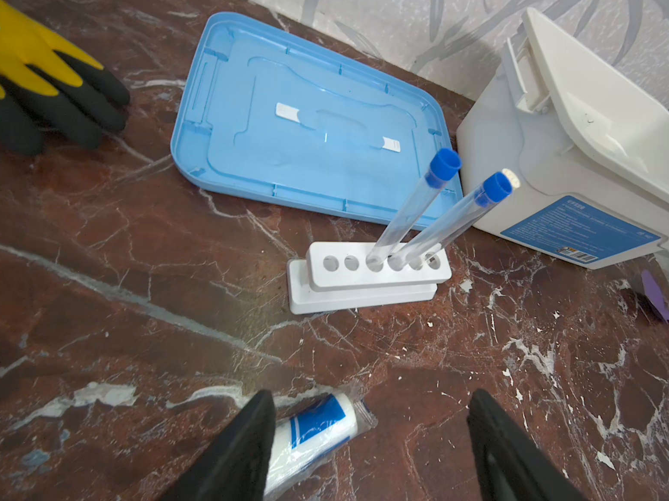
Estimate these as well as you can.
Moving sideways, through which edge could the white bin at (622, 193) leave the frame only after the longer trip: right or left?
left

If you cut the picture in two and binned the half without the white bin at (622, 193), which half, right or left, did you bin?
left

